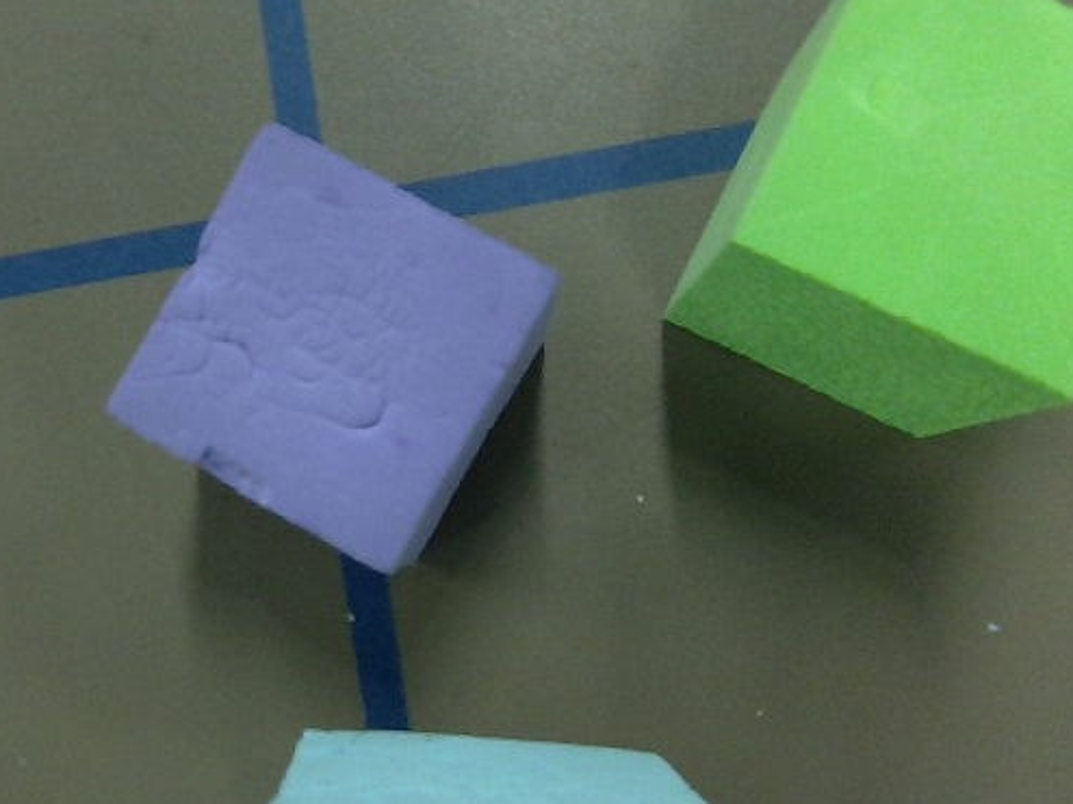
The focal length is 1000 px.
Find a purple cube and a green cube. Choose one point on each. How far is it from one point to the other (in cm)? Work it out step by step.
Purple cube: at (334, 356), depth ≈ 17.2 cm
Green cube: at (889, 256), depth ≈ 16.2 cm
Difference across the image ≈ 9.2 cm
Depth difference = 17.2 - 16.2 = 1.0 cm
Distance = √(difference across the image² + depth difference²) = √(9.2² + 1.0²) = 9.3 cm
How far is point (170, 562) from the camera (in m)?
0.23
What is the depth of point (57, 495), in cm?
23.4
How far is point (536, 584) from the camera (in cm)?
22.3
